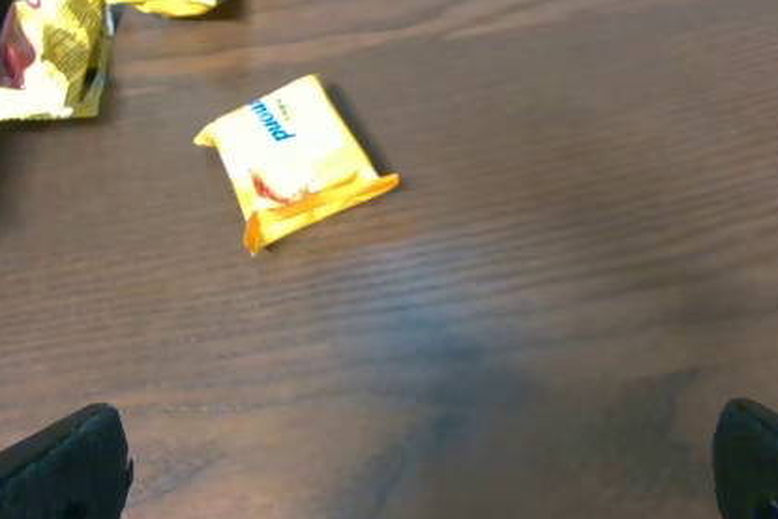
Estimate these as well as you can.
<question>Which direction, right or left, should a viewer glance to move from the yellow snack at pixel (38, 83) over to the yellow Le-mond packet at pixel (297, 163) in this picture?</question>
<answer>right</answer>
<question>Suppose the yellow snack is to be moved into the yellow Le-mond packet at pixel (297, 163)'s column of the photo. Is the needed shift toward the right?</question>
<answer>yes</answer>
